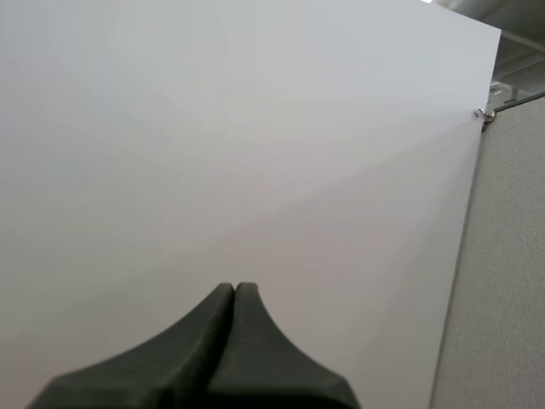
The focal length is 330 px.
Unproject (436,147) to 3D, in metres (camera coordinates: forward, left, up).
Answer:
(0.541, -0.267, 0.099)

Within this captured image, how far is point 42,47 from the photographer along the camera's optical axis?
1.407ft

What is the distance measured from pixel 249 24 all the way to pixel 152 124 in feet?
0.66

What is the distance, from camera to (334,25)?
50.0 centimetres

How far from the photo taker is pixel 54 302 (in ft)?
1.45

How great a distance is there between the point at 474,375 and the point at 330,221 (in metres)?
0.31

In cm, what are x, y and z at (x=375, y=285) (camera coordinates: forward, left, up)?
(52.9, -16.3, -12.4)

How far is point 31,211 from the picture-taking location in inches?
17.07

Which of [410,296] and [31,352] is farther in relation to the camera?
[410,296]

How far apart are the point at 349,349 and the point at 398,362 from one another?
9.1 centimetres

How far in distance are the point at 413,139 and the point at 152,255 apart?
0.44 metres

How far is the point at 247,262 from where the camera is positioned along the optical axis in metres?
0.49

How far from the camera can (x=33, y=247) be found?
43.6cm

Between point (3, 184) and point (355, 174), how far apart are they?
19.23 inches

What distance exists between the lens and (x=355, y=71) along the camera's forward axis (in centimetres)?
50.9

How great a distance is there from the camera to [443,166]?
0.55 meters

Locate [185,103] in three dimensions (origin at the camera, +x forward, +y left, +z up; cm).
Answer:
(46.4, 12.6, 14.7)

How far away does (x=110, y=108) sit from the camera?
446mm

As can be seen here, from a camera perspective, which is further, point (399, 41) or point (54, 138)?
point (399, 41)

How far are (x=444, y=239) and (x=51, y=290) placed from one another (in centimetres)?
59.8
